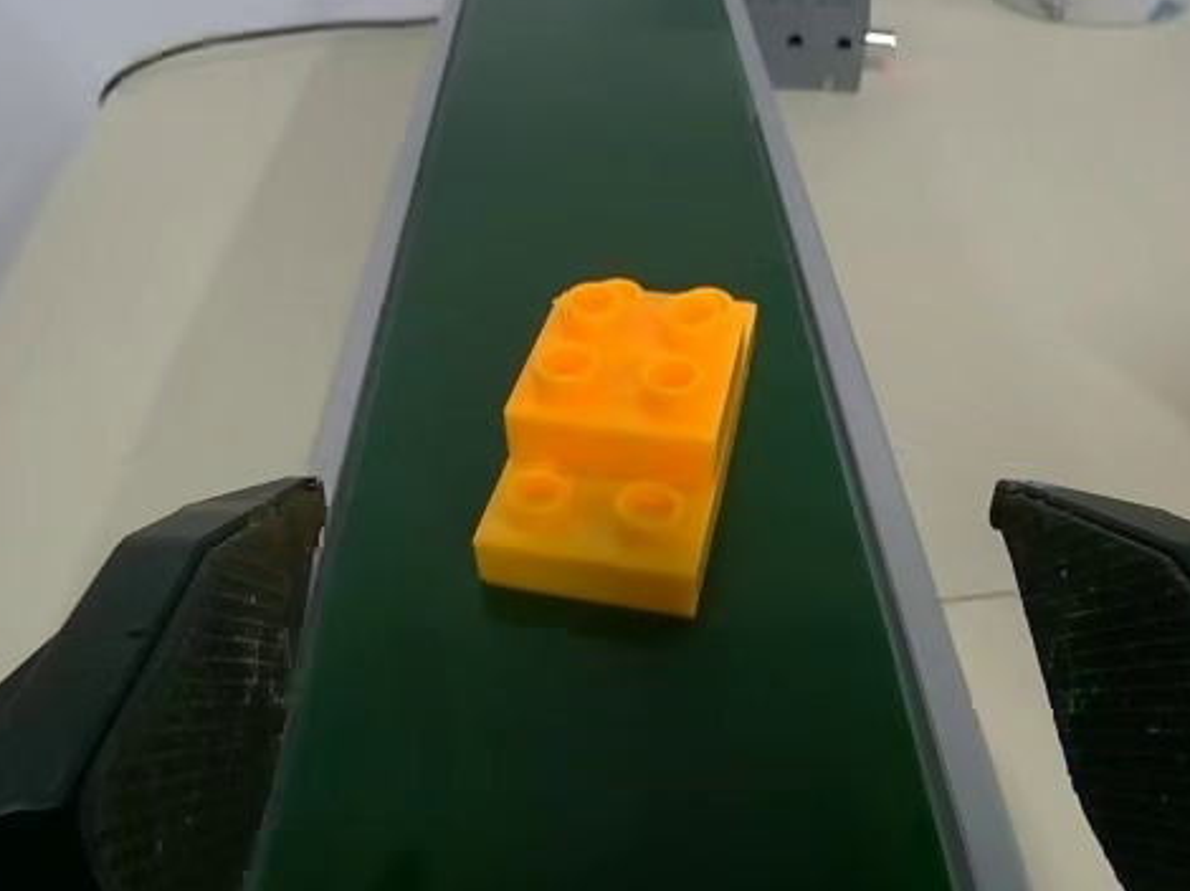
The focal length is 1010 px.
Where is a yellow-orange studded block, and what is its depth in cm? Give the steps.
Location: (616, 444)
Endpoints: (580, 598), (649, 291)
Span in the image = √((649 − 580)² + (598 − 291)²) = 315 px
Real span ≈ 4.4 cm
Distance = focal length × real span / span in the image = 1010 × 4.4 / 315 = 14.1 cm
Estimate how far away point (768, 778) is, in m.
0.113
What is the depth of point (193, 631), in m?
0.070
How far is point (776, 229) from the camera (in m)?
0.199
